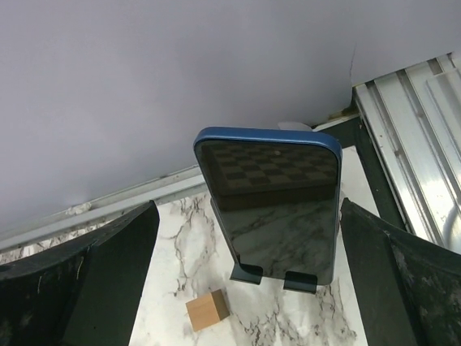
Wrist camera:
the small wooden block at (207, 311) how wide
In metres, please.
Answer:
About 0.032 metres.
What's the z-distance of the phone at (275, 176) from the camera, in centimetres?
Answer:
The camera is 15.4 centimetres from the phone at (275, 176).
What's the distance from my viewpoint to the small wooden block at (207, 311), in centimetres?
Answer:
About 26.4 centimetres from the camera.
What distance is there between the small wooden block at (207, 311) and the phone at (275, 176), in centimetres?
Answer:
Roughly 16.7 centimetres.
